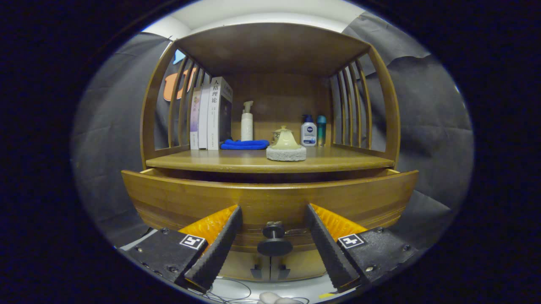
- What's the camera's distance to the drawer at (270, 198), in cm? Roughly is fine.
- 14 centimeters
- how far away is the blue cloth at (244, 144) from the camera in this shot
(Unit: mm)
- 397 millimeters
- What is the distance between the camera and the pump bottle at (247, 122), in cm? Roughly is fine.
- 48 centimeters
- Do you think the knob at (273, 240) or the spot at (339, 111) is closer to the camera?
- the knob at (273, 240)
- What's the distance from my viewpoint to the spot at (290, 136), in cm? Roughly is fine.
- 25 centimeters
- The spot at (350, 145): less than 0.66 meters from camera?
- yes
